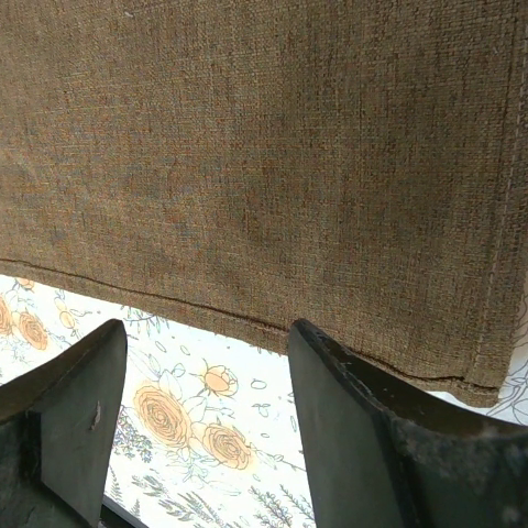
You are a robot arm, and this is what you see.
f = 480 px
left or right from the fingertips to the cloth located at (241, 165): right
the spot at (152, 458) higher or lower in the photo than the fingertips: lower
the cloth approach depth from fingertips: 5.4 cm
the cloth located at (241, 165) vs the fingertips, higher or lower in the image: higher
